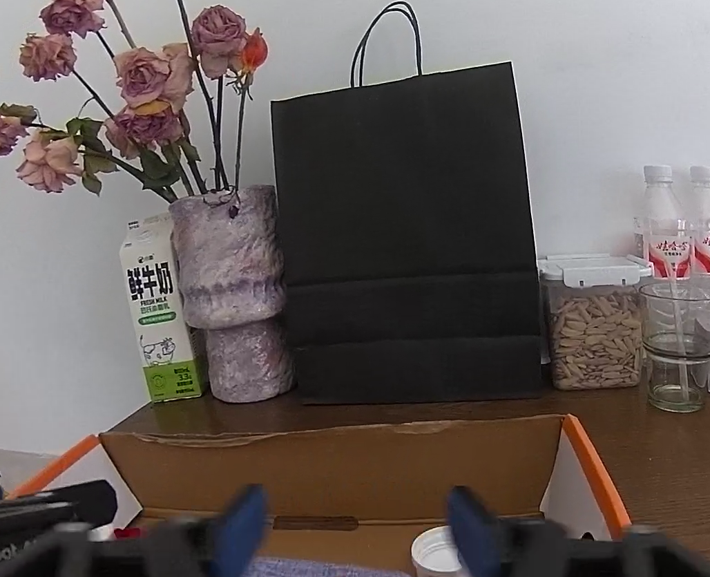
In this image, the depth of the spot at column 572, row 170 is roughly 542 mm.
The camera is separated from the spot at column 708, row 486 by 277 mm.
Measured in 3D, the distance from the spot at column 516, row 421 to the spot at column 50, row 390 is 852 mm.
The spot at column 516, row 421 lies at roughly 279 mm from the camera.
Out of the spot at column 50, row 390 and the spot at column 121, row 164, closest to the camera is the spot at column 121, row 164.
Measured from the camera, the spot at column 150, row 211 is 690 mm away.
The spot at column 541, row 410 appears at a camera distance of 453 mm.
